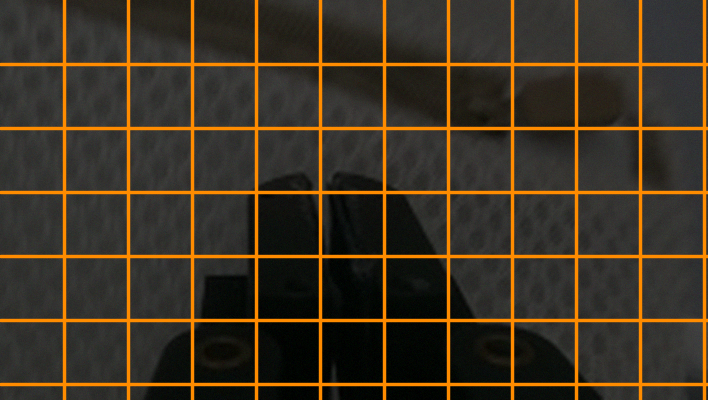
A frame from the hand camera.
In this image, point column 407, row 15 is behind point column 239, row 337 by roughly 9.8 centimeters.
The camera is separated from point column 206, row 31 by 15.6 centimeters.
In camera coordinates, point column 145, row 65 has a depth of 14.8 centimeters.
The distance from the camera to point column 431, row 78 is 16.5 centimeters.
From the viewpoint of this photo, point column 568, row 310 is 15.2 centimeters away.
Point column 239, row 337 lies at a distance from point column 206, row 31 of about 9.9 centimeters.
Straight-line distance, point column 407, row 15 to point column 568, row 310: 7.4 centimeters.
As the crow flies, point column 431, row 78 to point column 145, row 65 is 6.2 centimeters.
